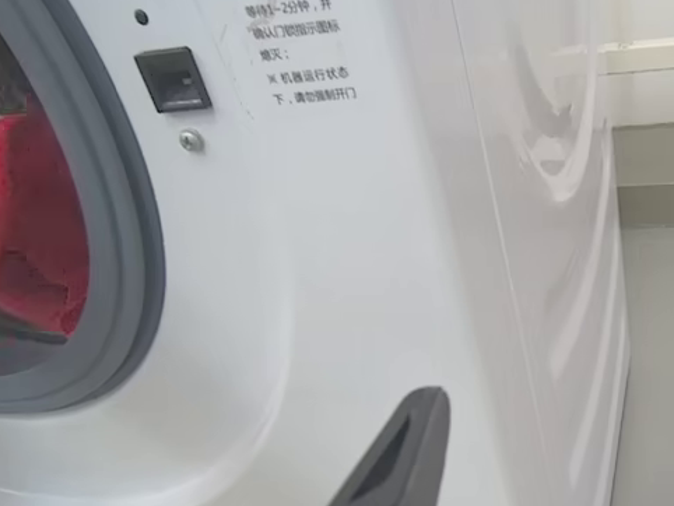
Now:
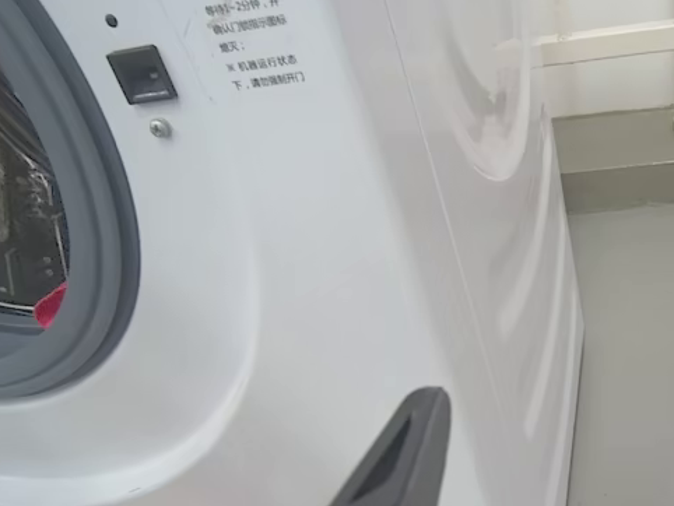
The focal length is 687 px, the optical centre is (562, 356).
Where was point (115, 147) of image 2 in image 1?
[141, 156]
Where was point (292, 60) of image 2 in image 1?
[343, 74]
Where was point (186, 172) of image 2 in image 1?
[219, 189]
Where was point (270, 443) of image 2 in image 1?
[295, 484]
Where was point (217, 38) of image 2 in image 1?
[258, 43]
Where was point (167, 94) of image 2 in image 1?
[200, 103]
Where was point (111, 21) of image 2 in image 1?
[140, 18]
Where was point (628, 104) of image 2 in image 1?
out of view
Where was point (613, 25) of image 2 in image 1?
out of view
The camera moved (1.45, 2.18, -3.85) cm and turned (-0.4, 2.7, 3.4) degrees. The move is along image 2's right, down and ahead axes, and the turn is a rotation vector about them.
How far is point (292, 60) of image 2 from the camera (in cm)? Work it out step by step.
In image 1: (343, 74)
Lens distortion: small
With the camera's turn undone = (343, 74) rotated by (0.4, -2.7, -3.4) degrees = (289, 78)
Shift in y = 78 - 60 = 18 px
Pixels from centre = 78 - 356 = -278 px
Depth = (focal length · move down - pixels from centre · move ahead) / shift = (687 · 2.18 - (-278) · (-3.85)) / 18 = (1497.66 - 1070.3) / 18 = 427.36 / 18 = 23.7 cm
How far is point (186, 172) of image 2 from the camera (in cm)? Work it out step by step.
In image 1: (219, 189)
Lens distortion: small
With the camera's turn undone = (219, 189) rotated by (0.4, -2.7, -3.4) degrees = (167, 202)
Shift in y = 202 - 172 = 30 px
Pixels from centre = 202 - 356 = -154 px
Depth = (focal length · move down - pixels from centre · move ahead) / shift = (687 · 2.18 - (-154) · (-3.85)) / 30 = (1497.66 - 592.9) / 30 = 904.76 / 30 = 30.2 cm
